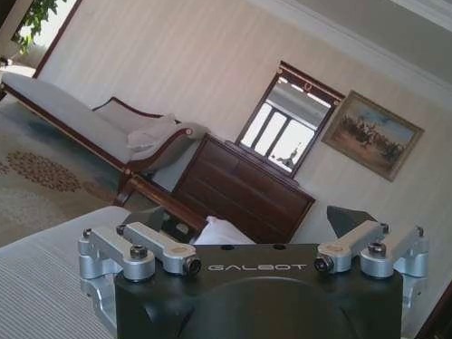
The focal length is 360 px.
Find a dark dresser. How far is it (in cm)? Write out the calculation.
Position in the image: (224, 183)
Endpoints: (189, 163), (298, 226)
Size in pixels = sqrt((298 - 189)^2 + (226 - 163)^2) = 126 px
Actual size: about 112.9 cm
Distance = focal length * actual size / size in pixels = 360 * 112.9 / 126 = 322.6 cm
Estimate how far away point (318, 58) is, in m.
3.694
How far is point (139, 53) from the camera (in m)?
3.926
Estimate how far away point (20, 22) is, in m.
4.591
